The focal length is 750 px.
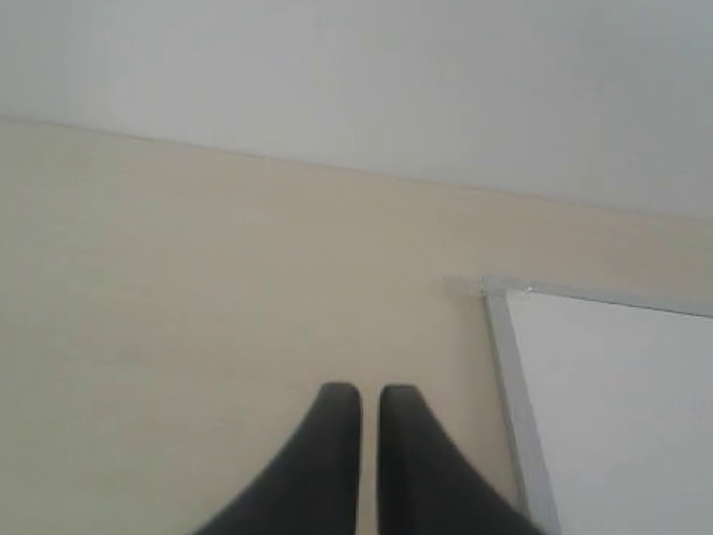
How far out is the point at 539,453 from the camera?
1.318 feet

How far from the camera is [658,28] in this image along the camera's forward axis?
0.597 meters

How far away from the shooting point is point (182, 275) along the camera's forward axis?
1.698 ft

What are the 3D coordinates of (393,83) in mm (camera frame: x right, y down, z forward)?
(31, -157, 641)

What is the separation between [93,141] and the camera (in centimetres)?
68.5

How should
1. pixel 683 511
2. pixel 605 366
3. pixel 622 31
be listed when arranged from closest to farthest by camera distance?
pixel 683 511 → pixel 605 366 → pixel 622 31

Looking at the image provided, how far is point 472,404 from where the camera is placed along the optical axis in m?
0.434

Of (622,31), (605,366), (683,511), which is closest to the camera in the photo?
(683,511)

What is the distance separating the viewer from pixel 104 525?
1.113 feet

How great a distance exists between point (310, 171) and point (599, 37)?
27.0cm

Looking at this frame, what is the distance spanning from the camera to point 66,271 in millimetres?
507

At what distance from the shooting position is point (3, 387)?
1.340 ft

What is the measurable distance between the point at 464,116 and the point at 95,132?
1.110 ft

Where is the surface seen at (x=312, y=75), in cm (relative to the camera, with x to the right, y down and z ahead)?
(-3.8, -16.4, 64.3)

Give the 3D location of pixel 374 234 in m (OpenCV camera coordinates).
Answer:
(0.015, -0.026, 0.597)

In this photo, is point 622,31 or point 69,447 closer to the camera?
point 69,447

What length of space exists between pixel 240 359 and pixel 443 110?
315mm

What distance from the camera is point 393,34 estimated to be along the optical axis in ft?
2.026

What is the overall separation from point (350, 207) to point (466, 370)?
21.9cm

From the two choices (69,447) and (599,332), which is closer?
(69,447)

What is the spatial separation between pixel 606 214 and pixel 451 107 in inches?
6.71

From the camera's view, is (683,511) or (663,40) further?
(663,40)

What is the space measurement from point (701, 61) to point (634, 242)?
155 millimetres
